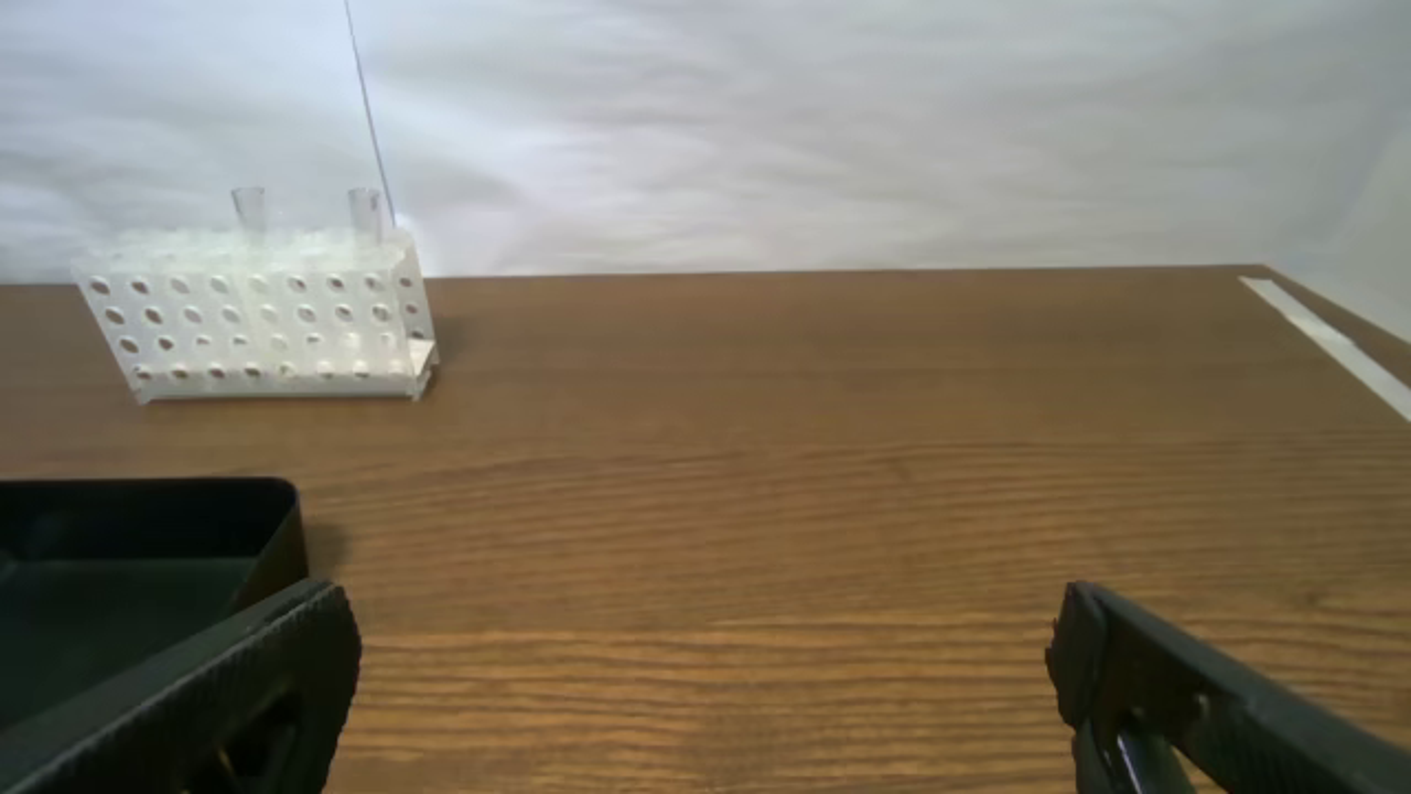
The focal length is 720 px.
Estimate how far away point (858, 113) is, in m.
0.566
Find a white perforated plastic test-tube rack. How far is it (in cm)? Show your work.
Pixel: (252, 312)
Edge pixels: (87, 298), (424, 292)
Size in pixels = √((424 - 87)² + (298 - 292)²) = 337 px
Real size ≈ 19.0 cm
Distance = focal length × real size / size in pixels = 720 × 19.0 / 337 = 40.6 cm
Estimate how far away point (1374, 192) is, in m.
0.613
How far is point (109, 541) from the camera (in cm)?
33.0
